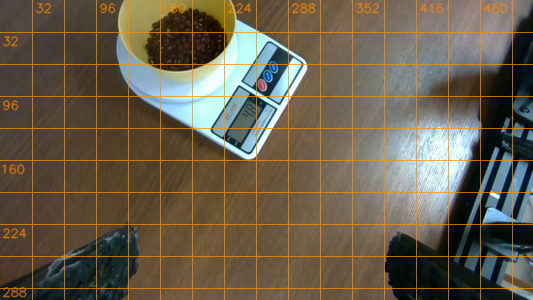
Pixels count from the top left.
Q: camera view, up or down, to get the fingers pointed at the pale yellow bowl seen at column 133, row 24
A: up
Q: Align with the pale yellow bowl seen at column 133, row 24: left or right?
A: left
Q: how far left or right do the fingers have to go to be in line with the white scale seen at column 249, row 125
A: 0.021m to the left
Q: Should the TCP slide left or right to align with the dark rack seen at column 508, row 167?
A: right
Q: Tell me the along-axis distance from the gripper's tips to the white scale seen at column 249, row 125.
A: 0.237m
